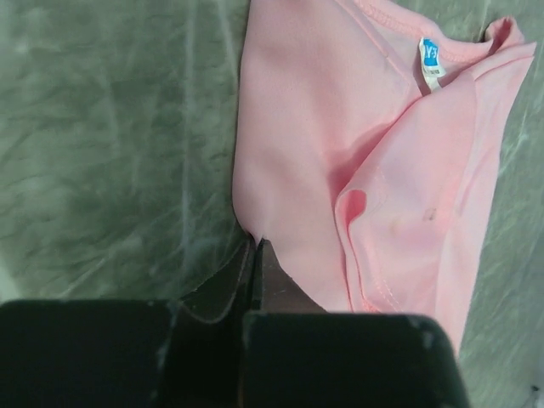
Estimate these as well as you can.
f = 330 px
How far off is the surface at (126, 53) from whoever took this picture, in centimeters? Digits only.

10.6

Which one is less deep in the scene, the surface at (430, 199) or the surface at (313, 215)?

surface at (313, 215)

Estimate how far from the lens the surface at (404, 23) is. Report lengths in centimeters. Digits only.

16.9

I'm trying to tell which is farther from the camera, the surface at (504, 27) or the surface at (529, 104).

surface at (529, 104)

The surface at (142, 133) — depth, in centimeters? Digits only.

11.5

How far does the surface at (430, 199) sit from the surface at (529, 104), in centimeters? Digits only.

16.4

